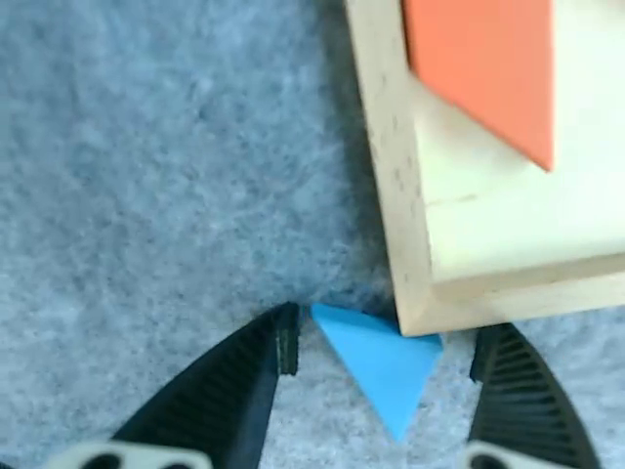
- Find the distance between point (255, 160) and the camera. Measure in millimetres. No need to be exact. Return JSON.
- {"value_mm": 97}
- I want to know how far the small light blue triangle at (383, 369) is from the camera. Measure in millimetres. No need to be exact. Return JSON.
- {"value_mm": 112}
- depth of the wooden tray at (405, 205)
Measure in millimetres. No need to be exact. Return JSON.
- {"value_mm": 93}
